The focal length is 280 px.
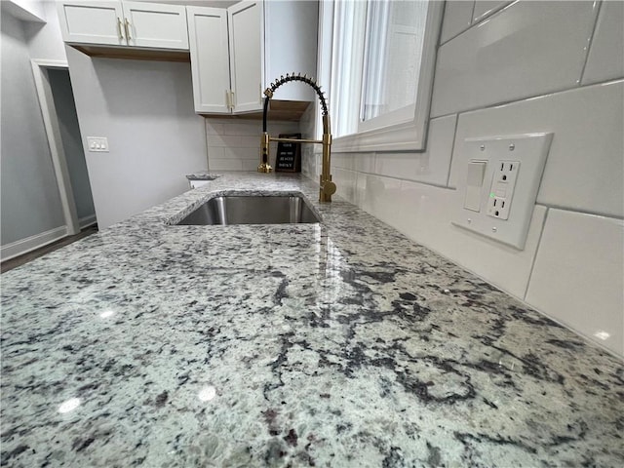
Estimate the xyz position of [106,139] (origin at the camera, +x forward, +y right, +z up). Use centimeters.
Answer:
(276, -206, 95)

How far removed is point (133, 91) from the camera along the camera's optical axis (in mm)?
2707

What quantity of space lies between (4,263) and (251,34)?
10.7 feet

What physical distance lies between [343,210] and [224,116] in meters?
2.25

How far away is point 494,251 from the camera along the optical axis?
1.31 ft

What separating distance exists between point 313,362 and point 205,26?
2.83 metres

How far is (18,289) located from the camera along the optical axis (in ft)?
1.19

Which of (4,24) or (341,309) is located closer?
(341,309)

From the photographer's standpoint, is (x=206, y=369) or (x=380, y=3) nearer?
(x=206, y=369)

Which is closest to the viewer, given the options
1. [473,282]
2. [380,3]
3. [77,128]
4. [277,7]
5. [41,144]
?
[473,282]

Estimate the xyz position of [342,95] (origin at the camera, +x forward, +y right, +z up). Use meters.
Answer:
(1.47, 0.16, 0.74)

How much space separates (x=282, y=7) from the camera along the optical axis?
72.7 inches

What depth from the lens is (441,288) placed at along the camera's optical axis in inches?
15.7

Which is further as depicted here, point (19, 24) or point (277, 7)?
point (19, 24)

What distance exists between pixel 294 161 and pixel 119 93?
73.3 inches

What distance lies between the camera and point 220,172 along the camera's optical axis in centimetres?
277

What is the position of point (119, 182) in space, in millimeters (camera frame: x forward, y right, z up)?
(2852, -1996, 531)

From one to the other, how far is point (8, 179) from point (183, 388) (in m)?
4.03

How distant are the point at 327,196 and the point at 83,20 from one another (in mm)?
2609

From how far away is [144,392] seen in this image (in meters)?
0.21

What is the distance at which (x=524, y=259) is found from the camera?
35 centimetres

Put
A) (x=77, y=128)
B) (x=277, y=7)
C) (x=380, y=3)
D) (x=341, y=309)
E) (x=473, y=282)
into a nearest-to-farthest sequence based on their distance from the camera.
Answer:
(x=341, y=309) < (x=473, y=282) < (x=380, y=3) < (x=277, y=7) < (x=77, y=128)

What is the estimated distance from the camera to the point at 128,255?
0.48 metres
